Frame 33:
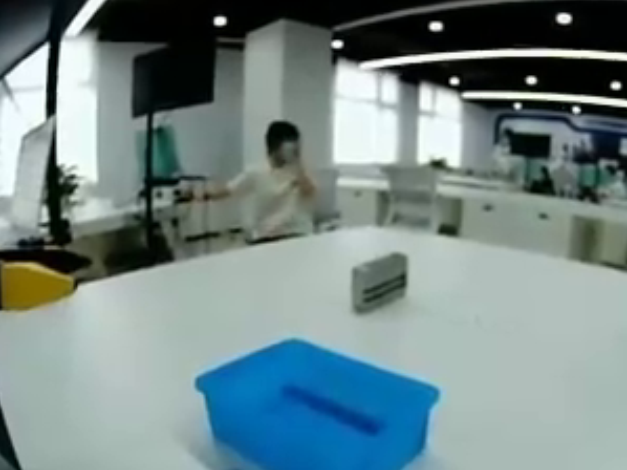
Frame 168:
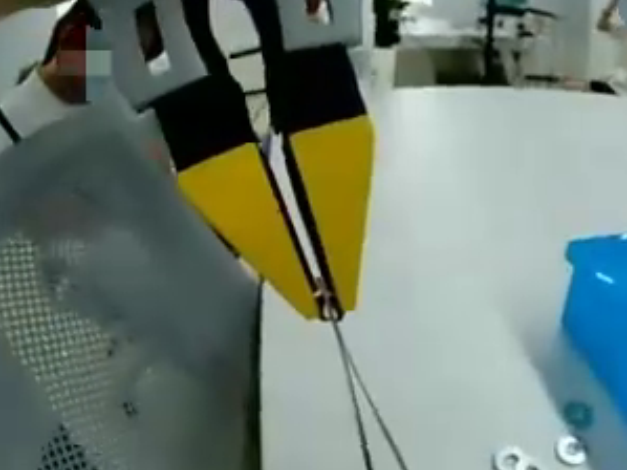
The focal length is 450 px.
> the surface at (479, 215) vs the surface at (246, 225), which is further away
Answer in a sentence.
The surface at (479, 215), it's more distant.
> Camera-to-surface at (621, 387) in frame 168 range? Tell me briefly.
0.16 meters or so.
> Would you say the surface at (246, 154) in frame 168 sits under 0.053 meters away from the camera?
Nope
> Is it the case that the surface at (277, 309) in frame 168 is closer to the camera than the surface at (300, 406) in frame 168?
Nope
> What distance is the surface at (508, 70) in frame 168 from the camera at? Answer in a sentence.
It's about 2.15 meters away.
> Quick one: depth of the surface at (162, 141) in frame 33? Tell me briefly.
About 2.03 meters from the camera.
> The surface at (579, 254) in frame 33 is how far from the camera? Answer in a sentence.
That's 2.53 meters.
